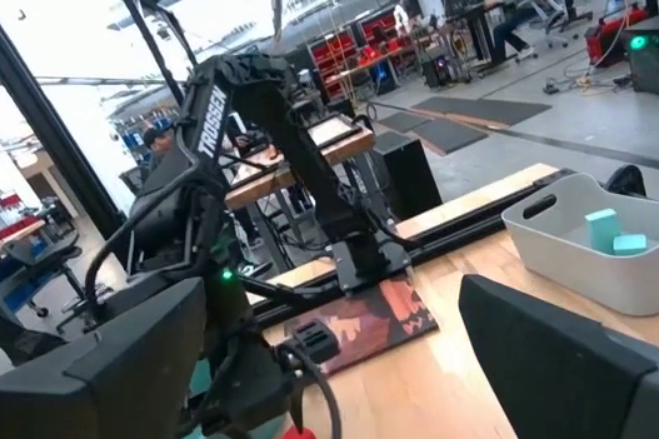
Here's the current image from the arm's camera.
Question: Can you tell me the distance from the gripper's fingers to the gray bin at x=638, y=283, in centimetres?
Answer: 42.6 centimetres

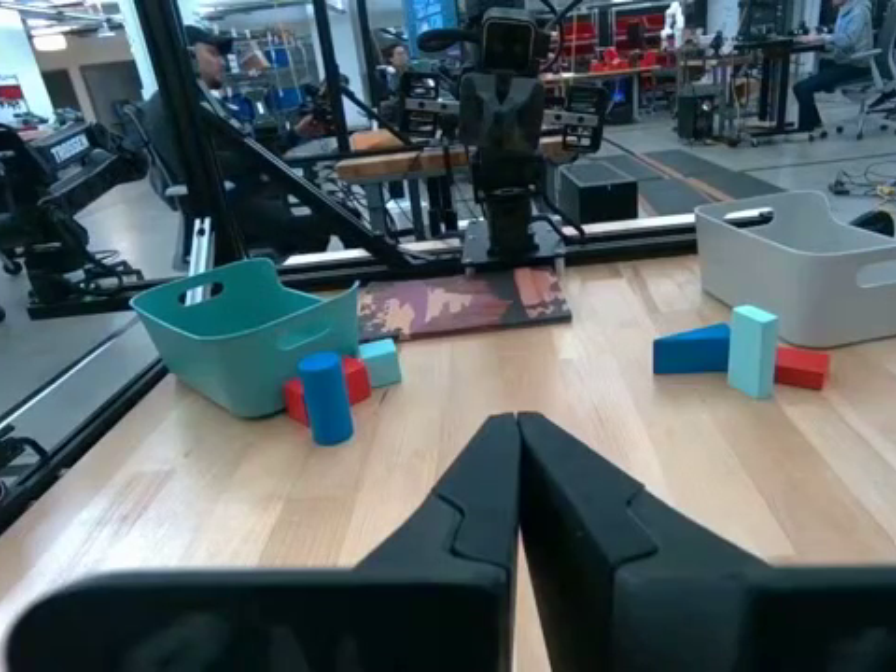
Question: Can you tell me the distance from the gripper's fingers to the red block at x=801, y=364, in centimetres?
Answer: 39.3 centimetres

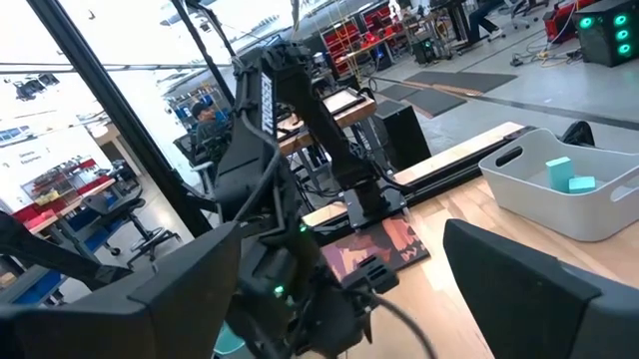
Question: Can you tell me the distance from the gripper's fingers to the gray bin at x=591, y=214, in centimetres?
Answer: 42.6 centimetres

